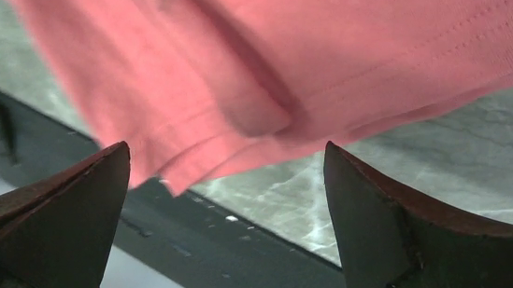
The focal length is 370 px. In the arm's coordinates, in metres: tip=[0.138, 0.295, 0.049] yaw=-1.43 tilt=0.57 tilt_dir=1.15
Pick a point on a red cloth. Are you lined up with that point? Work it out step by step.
Red cloth: at (225, 29)
Where the gripper would land: (253, 120)
Error right in the picture ≈ -0.018 m
Error up in the picture ≈ 0.038 m
Picture right, in the arm's axes = (cos(yaw), sin(yaw)) = (cos(-1.43), sin(-1.43)) = (0.140, -0.990)
Picture up, in the arm's axes = (-sin(yaw), cos(yaw)) = (0.990, 0.140)
Move = error right × picture right + error up × picture up = -0.018 × (0.140, -0.990) + 0.038 × (0.990, 0.140) = (0.035, 0.023) m
New position = tip + move = (0.138, 0.295) + (0.035, 0.023) = (0.173, 0.318) m
Distance to move = √(0.035² + 0.023²) = 0.042 m
Lined up (within 0.02 m)? 0.042 ≥ 0.02, so no
